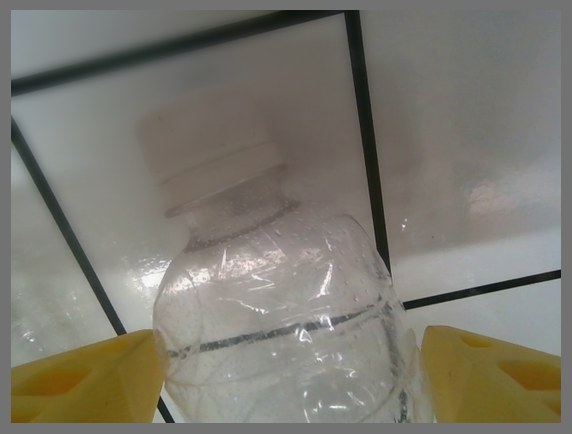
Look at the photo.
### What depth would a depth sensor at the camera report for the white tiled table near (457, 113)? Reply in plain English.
The white tiled table near (457, 113) appears at a camera distance of 0.100 m.

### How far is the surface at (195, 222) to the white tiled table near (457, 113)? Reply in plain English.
The surface at (195, 222) and the white tiled table near (457, 113) are 0.085 m apart.

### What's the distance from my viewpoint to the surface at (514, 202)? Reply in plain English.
Looking through the camera, the surface at (514, 202) is about 0.112 m away.

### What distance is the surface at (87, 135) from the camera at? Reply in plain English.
The surface at (87, 135) lies at roughly 0.098 m from the camera.

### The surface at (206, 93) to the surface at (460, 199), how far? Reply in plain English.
The 3D distance between the surface at (206, 93) and the surface at (460, 199) comes to 0.086 m.

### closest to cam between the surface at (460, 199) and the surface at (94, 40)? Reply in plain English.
Of the surface at (460, 199) and the surface at (94, 40), the lower depth value goes to the surface at (94, 40).

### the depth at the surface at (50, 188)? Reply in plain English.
Measured from the camera, the surface at (50, 188) is 0.104 m away.

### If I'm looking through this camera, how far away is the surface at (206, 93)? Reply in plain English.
The range from the camera to the surface at (206, 93) is 0.095 m.

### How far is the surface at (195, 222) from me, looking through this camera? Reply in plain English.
The scene depth at the surface at (195, 222) is 0.104 m.

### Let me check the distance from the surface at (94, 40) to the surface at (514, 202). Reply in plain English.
Measured in 3D, the distance from the surface at (94, 40) to the surface at (514, 202) is 0.135 m.

